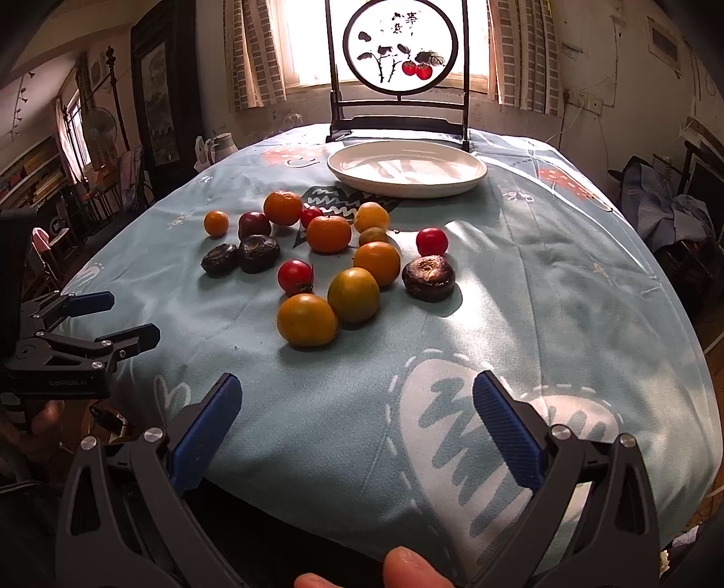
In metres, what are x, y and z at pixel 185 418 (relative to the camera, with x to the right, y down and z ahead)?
(-0.057, 0.041, 0.072)

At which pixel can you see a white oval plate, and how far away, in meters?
[406, 168], 0.440 meters

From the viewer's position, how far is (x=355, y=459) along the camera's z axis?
0.402 ft

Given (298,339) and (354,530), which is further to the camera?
(298,339)

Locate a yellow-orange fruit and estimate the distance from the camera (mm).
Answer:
[307,319], 179 mm

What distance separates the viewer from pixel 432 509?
10.1cm

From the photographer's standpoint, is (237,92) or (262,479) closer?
(262,479)

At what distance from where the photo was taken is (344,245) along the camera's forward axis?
0.27 metres

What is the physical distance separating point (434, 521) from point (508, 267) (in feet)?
0.72

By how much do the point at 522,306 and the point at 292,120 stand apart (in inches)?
54.55

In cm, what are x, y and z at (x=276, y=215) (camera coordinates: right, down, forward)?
(-9.2, -9.0, 29.5)

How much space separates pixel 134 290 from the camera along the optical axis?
0.834ft

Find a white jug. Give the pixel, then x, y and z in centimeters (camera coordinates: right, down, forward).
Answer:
(223, 146), at (-60.5, -66.6, 100.8)

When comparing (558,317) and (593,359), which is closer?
(593,359)

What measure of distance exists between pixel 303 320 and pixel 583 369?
0.20 m

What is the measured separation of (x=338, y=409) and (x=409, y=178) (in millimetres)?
370

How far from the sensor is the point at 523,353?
16.7 cm

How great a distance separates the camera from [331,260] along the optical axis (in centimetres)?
26.6

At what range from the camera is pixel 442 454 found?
119mm

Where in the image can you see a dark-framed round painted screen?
(401,50)

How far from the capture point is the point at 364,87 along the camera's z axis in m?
1.05
